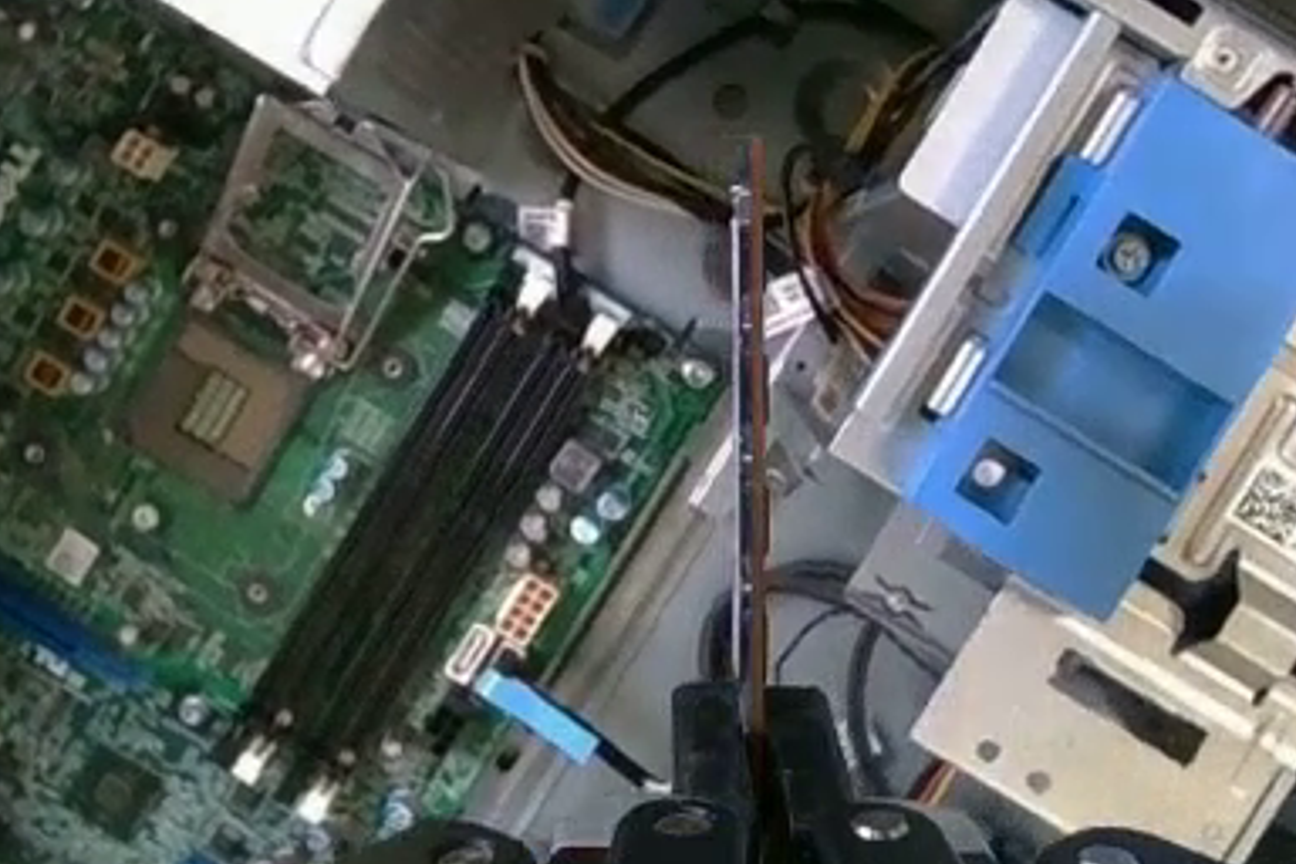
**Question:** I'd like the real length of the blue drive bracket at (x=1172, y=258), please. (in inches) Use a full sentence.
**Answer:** The maximum extent of the blue drive bracket at (x=1172, y=258) is roughly 3.2 inches.

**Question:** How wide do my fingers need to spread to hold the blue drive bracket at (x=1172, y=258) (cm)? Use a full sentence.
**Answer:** The width across the blue drive bracket at (x=1172, y=258) works out to 4.2 centimetres.

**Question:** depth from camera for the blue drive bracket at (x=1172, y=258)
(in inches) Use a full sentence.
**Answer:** The blue drive bracket at (x=1172, y=258) has a depth from the camera of 8.5 inches.

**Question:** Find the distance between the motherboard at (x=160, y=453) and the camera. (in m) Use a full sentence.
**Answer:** The estimated depth of the motherboard at (x=160, y=453) from the camera is 0.376 metres.

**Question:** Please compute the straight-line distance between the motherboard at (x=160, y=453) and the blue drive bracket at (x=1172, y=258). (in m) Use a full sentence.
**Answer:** Between the motherboard at (x=160, y=453) and the blue drive bracket at (x=1172, y=258), the distance is 0.280 metres.

